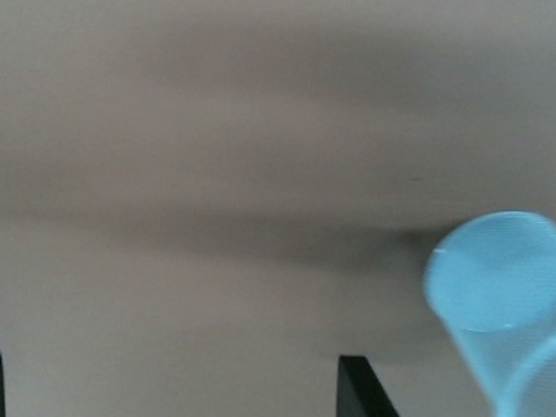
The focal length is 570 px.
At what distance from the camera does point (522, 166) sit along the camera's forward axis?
1.044 feet

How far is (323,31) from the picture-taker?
0.271 meters

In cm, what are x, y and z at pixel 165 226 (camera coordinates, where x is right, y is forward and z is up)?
(-6.2, 30.7, -1.0)

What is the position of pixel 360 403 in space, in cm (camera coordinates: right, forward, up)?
(1.8, 13.1, -4.3)

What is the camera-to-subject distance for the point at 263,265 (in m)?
0.326

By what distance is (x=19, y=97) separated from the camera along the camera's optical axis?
0.871 feet

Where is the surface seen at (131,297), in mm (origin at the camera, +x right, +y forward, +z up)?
(-85, 325, -51)

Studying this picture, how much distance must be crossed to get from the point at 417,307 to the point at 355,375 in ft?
0.724

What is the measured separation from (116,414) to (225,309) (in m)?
0.105

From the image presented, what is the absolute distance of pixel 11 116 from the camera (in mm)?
269

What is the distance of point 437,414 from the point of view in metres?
0.393

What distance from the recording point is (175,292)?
0.327m

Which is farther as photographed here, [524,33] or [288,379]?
[288,379]

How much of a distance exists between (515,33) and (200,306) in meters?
0.221

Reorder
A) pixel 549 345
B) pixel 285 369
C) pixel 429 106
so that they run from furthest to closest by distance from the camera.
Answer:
pixel 285 369 → pixel 429 106 → pixel 549 345

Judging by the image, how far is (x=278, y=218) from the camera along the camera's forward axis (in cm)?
31.3

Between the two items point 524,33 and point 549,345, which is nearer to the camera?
point 549,345

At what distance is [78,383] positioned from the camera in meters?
0.348

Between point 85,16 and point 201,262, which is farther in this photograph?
point 201,262

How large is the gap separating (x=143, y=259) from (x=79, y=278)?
38mm

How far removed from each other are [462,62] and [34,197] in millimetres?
231

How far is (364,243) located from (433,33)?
118 millimetres

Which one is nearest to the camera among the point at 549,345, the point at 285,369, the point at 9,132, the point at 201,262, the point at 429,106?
the point at 549,345
